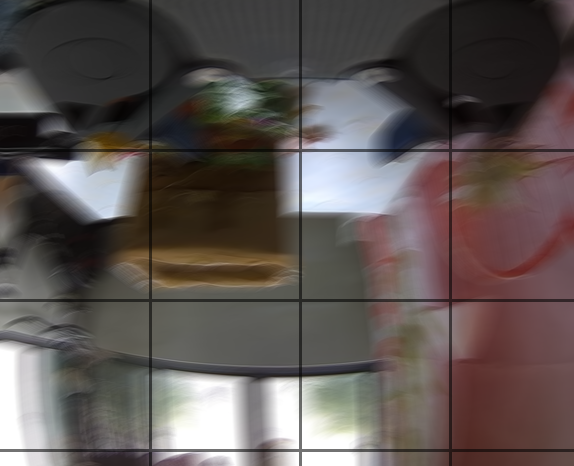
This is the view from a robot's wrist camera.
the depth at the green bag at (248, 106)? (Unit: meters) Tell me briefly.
About 0.307 metres from the camera.
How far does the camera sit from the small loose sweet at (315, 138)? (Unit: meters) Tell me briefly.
It's roughly 0.481 metres from the lens.
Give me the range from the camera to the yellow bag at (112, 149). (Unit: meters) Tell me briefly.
0.373 metres from the camera.
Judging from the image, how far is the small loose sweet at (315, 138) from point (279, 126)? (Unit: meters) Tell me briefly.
About 0.157 metres, straight-line.
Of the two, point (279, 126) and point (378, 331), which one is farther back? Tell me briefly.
The more distant is point (378, 331).
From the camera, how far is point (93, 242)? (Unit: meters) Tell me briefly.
1.643 metres from the camera.
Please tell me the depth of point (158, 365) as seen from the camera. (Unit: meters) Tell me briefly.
1.682 metres or so.
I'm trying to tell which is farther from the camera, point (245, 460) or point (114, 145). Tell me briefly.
Probably point (245, 460).
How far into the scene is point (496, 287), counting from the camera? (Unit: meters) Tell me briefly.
Roughly 0.375 metres.
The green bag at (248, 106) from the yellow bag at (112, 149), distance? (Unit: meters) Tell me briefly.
Roughly 0.238 metres in a straight line.
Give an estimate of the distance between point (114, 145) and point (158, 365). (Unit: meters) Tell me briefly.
About 1.795 metres apart.
